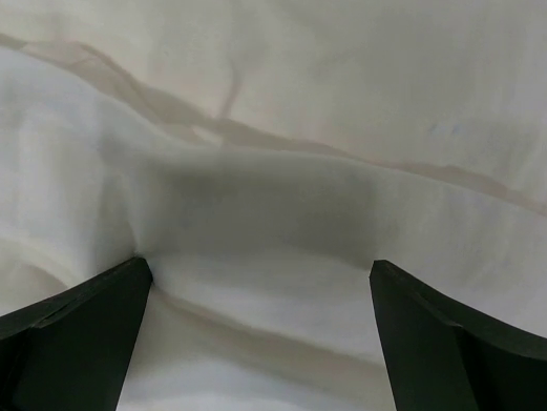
Operator: depth of point (x=327, y=37)
Robot: about 5 inches
Operator: Any idea how far point (x=477, y=291) is from point (x=327, y=37)?
Robot: about 5 inches
Operator: So how far is point (x=33, y=315) from point (x=517, y=108)?
Robot: about 6 inches
Operator: Tell me the distance from the camera to point (x=33, y=315).
Robot: about 4 inches
Operator: point (x=390, y=354) vs point (x=477, y=291), which is further away
Robot: point (x=477, y=291)
Operator: distance point (x=124, y=89) and point (x=390, y=354)
Robot: about 5 inches
Operator: Would you say point (x=268, y=366) or point (x=124, y=89) is farther from the camera?
Robot: point (x=268, y=366)
